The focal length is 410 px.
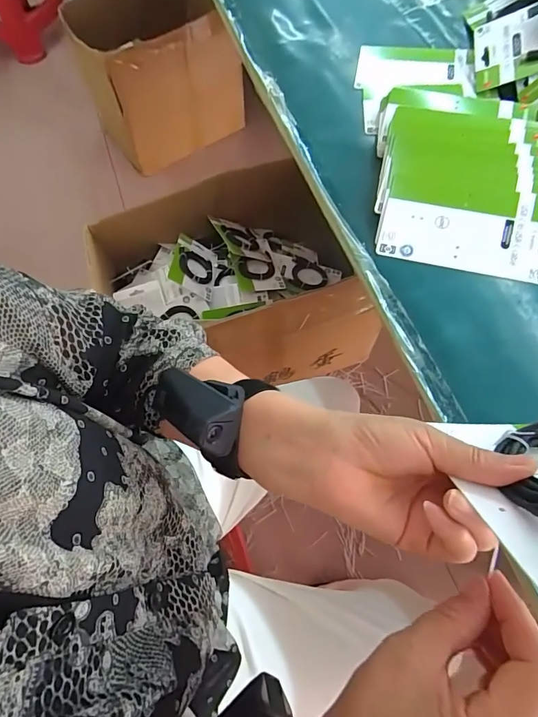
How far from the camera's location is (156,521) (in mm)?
286

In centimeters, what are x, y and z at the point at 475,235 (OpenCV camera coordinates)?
(22.8, -13.6, 47.3)

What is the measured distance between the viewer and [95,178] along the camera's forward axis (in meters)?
2.462

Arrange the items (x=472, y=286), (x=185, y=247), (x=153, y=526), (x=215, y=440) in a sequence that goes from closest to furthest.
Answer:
(x=215, y=440)
(x=153, y=526)
(x=472, y=286)
(x=185, y=247)

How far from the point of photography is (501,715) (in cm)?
16.5

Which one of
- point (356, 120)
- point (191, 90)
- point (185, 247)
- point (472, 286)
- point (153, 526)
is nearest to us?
point (153, 526)

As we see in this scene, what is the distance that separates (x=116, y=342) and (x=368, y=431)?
19.6 cm

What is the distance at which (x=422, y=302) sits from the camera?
0.450 metres

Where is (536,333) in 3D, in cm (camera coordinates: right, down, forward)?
(27.1, -2.5, 43.4)

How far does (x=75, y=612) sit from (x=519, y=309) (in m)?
0.471

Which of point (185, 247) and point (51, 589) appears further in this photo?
point (185, 247)

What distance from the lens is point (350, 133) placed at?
1.869ft

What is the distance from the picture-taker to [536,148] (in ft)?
1.617

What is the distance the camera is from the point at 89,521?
0.712ft

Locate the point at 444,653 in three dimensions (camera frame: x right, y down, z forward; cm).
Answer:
(8.2, 13.9, 19.3)

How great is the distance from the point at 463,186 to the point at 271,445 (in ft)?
1.299

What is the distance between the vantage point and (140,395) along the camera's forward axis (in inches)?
12.06

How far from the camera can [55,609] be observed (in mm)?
180

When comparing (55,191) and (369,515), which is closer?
(369,515)

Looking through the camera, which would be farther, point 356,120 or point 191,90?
point 191,90

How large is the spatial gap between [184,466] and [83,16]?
2018mm

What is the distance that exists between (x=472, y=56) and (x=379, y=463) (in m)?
0.672

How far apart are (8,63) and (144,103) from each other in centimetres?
127.9
